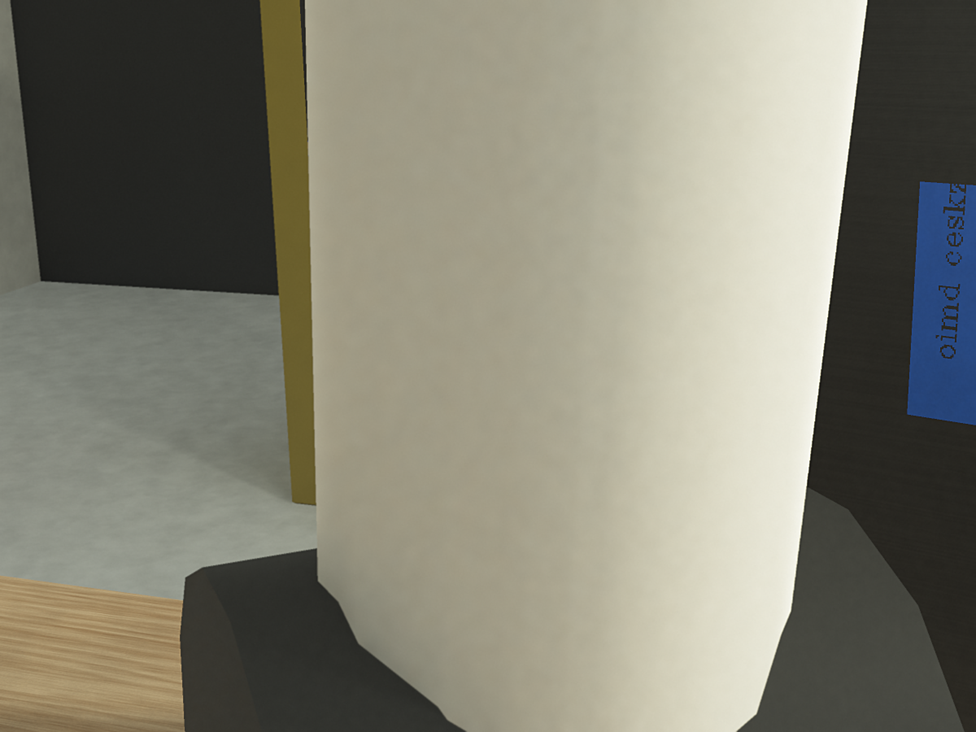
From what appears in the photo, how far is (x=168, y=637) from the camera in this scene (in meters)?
0.56

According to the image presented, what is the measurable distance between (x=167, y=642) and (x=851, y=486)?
1.038ft

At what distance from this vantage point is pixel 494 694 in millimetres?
172

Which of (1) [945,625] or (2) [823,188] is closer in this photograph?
(2) [823,188]

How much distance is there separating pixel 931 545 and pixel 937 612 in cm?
1.5

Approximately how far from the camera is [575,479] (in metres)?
0.16

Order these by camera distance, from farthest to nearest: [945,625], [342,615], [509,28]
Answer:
[945,625], [342,615], [509,28]

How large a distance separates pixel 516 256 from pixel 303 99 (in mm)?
2443

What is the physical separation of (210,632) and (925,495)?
0.570ft

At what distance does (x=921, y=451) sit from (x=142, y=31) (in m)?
4.33

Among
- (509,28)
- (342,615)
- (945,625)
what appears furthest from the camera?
(945,625)

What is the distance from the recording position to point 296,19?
249.6 cm

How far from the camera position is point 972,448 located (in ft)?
1.00

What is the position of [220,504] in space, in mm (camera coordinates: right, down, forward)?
(-503, 260, 2763)

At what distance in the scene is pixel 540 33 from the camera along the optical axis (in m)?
0.14

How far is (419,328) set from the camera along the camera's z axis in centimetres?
15.9

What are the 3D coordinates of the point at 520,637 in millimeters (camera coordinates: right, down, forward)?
(4, 31, 168)

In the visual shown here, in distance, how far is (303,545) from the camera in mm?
2562

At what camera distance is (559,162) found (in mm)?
146

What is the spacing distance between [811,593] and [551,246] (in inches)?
2.93

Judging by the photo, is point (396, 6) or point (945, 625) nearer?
point (396, 6)

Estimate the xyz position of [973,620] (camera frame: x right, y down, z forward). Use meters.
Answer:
(0.103, 0.054, 0.313)
